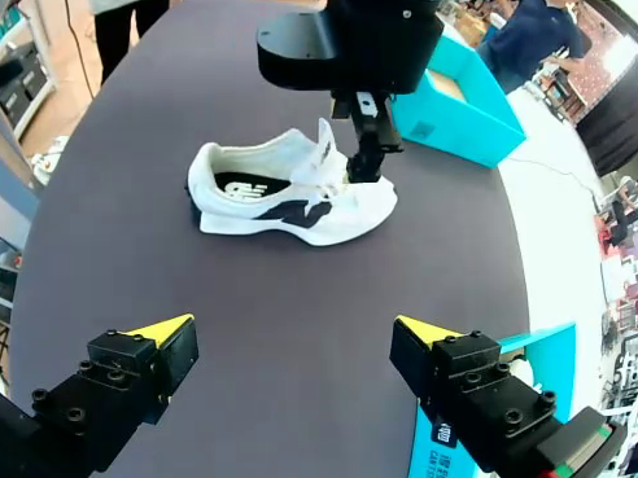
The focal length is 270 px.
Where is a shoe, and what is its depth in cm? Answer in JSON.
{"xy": [291, 194], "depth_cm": 30.6}
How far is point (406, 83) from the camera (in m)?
0.160
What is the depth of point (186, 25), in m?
0.566
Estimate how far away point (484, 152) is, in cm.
50.5
